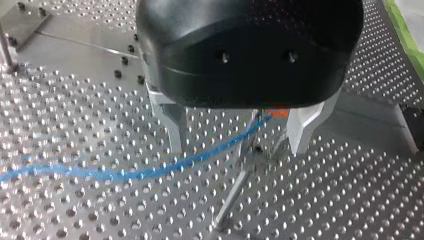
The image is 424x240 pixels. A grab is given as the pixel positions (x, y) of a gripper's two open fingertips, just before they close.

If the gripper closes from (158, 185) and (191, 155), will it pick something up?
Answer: No

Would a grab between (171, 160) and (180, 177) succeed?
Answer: Yes

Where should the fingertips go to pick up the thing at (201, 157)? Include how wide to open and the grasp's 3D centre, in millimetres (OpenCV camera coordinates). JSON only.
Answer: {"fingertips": [[175, 152], [188, 180]], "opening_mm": 38, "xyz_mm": [-38, 41, 341]}

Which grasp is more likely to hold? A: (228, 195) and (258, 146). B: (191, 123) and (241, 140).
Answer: A

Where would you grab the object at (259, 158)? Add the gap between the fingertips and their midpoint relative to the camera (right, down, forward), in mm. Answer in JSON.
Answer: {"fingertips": [[220, 149], [268, 191]], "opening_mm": 51, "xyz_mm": [23, 32, 241]}

